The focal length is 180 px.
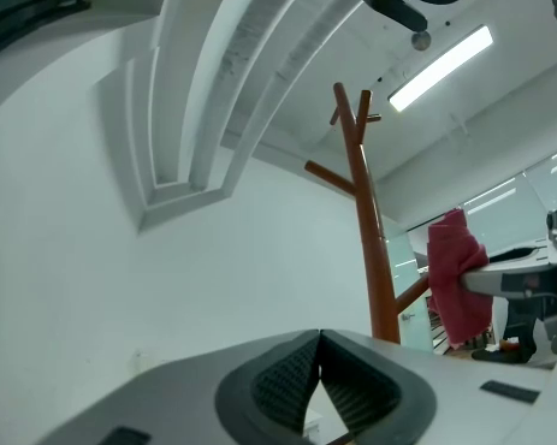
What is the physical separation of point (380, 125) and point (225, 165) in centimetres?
209.5

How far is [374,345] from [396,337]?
0.140 meters

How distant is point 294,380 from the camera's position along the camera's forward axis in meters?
0.068

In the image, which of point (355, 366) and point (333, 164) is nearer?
point (355, 366)

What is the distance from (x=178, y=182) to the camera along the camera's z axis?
1.149 meters

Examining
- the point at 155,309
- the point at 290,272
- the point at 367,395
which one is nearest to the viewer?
the point at 367,395

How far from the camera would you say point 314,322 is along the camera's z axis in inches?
45.16

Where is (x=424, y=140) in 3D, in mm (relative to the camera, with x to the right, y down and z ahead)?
(2225, -1403, 2213)

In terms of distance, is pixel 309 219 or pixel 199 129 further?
pixel 309 219

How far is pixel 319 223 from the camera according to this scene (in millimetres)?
1760

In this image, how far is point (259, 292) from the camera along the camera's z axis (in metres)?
1.122

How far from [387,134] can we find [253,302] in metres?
2.771

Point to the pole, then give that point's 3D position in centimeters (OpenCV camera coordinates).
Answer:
(371, 237), at (12.2, 1.8, 21.8)

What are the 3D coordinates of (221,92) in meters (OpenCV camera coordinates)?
(-0.250, -0.540, 0.688)

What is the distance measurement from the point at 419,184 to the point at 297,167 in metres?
2.009

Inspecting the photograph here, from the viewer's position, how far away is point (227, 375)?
0.052 m

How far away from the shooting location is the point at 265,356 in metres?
0.065

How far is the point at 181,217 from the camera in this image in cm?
118.4

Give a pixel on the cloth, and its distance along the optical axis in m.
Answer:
(454, 273), 0.138 m
